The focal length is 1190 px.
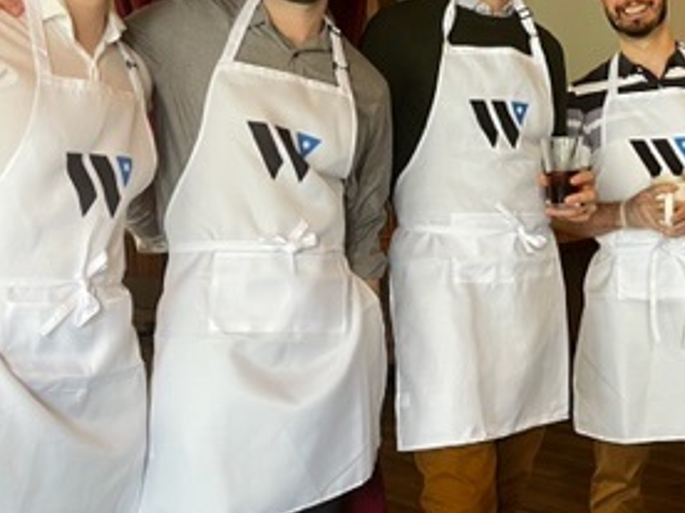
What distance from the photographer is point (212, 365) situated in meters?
2.13

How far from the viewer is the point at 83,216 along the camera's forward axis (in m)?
1.96

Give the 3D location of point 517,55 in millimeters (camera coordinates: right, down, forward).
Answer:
(381, -439, 2564)

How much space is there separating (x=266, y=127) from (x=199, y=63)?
176mm

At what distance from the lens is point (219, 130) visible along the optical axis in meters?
2.15

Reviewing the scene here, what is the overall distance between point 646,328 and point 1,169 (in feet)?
5.23

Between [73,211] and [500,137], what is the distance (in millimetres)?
973

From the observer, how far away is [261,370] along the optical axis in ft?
7.08

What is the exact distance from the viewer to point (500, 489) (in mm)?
2743

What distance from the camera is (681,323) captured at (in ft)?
9.22

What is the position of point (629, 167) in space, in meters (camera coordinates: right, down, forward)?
(0.70, -0.22, 2.84)

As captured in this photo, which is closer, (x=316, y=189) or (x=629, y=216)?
(x=316, y=189)

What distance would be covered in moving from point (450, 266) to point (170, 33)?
75 centimetres

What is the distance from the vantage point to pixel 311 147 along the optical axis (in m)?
2.20

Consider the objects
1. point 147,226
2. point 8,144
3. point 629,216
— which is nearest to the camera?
point 8,144

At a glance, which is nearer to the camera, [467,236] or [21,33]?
[21,33]

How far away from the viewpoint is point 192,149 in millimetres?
2179

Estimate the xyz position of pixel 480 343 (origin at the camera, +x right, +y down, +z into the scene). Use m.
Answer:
(0.29, 0.18, 2.54)

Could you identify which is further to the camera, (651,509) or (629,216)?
(651,509)

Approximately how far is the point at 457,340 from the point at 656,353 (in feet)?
2.00

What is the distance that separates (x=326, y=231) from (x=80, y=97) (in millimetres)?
515

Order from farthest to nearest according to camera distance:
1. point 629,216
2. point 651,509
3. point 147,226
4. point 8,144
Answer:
point 651,509, point 629,216, point 147,226, point 8,144

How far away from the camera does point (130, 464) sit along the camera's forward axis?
2093 mm
